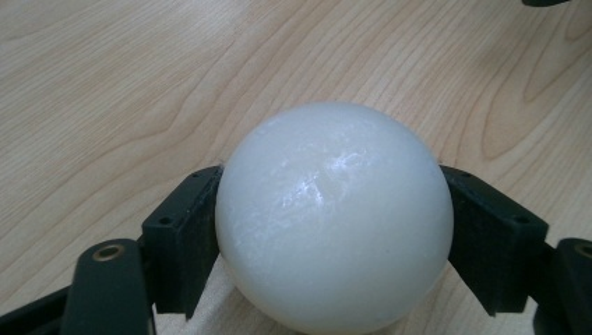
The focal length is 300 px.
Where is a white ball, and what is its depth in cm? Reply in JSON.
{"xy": [334, 207], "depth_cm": 6.7}
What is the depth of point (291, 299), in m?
0.066
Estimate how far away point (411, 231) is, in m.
0.068
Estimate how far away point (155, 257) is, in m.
0.066
